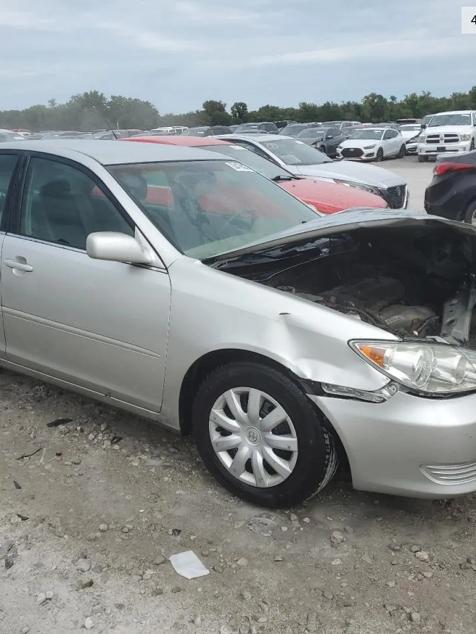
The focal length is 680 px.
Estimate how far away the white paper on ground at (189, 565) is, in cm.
274.2
